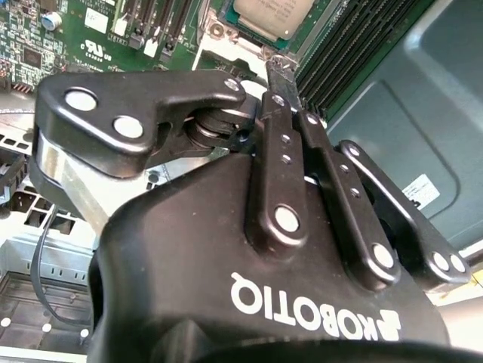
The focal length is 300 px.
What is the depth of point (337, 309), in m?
0.060
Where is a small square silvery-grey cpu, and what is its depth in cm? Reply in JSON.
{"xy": [275, 19], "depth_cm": 18.6}
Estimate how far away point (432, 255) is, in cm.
8.3
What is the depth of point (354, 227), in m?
0.071
